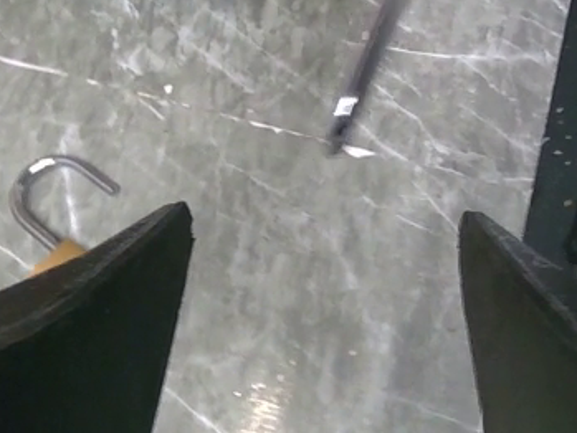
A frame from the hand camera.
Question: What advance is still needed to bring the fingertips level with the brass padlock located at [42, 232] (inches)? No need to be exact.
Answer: around 5 inches

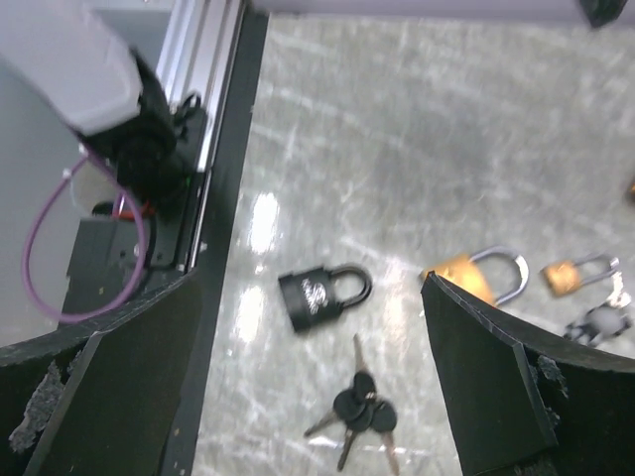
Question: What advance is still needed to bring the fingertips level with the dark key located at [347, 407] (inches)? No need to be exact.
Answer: around 1 inch

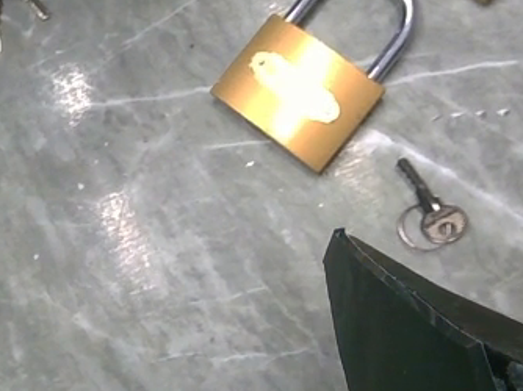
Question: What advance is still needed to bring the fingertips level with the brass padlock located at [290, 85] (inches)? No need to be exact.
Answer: around 5 inches

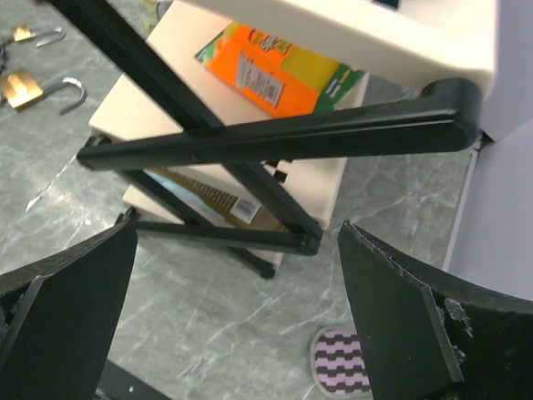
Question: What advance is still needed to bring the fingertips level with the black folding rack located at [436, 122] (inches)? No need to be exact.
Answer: around 1 inch

